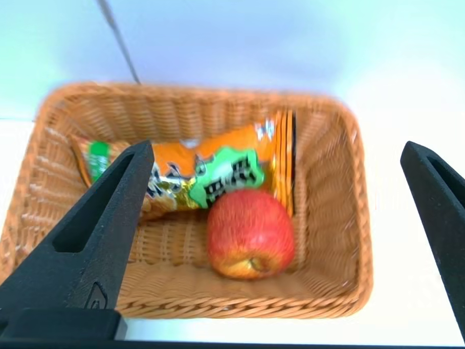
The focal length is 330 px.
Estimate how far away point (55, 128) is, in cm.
30.1
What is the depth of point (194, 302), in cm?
24.6
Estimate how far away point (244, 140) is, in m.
0.31
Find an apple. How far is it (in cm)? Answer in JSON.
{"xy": [250, 233], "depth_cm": 27.5}
